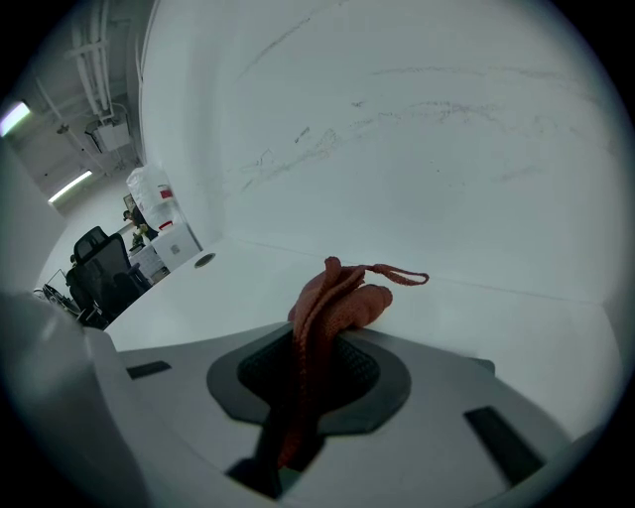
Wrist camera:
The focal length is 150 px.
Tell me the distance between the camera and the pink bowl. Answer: not in this picture
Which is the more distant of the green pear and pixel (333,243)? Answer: green pear not found
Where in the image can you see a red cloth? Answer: (337,298)
